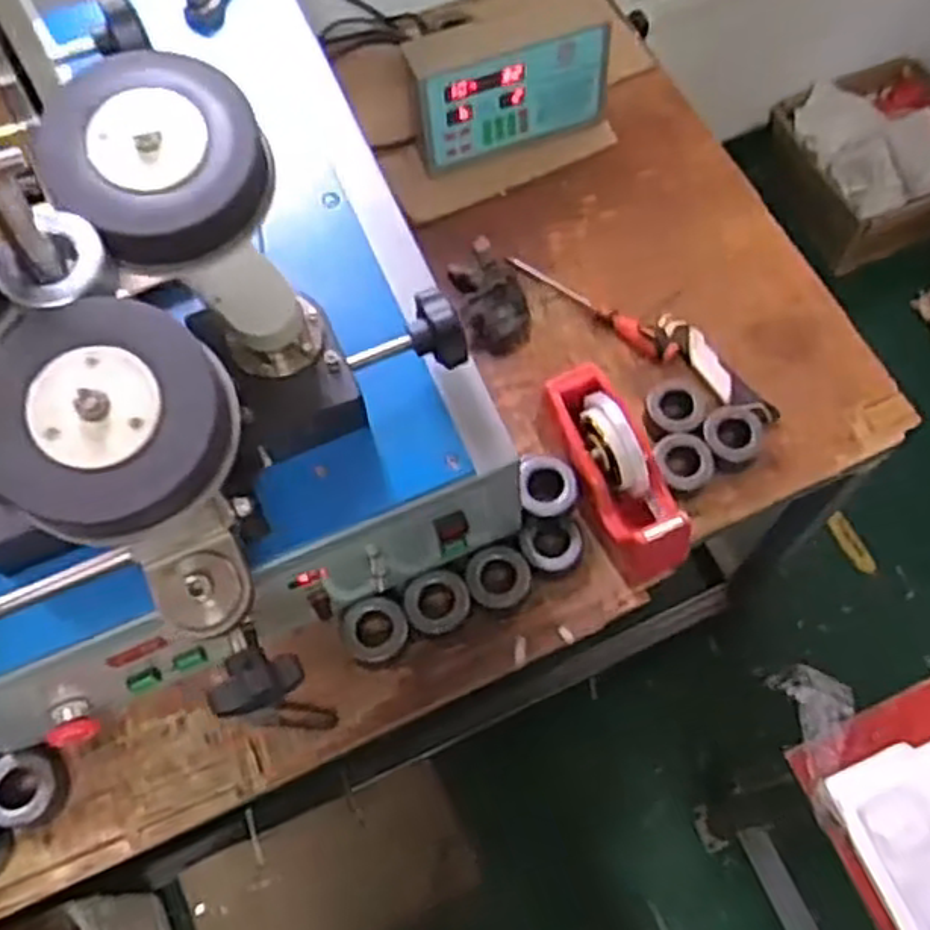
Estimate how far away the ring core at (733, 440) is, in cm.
95.4
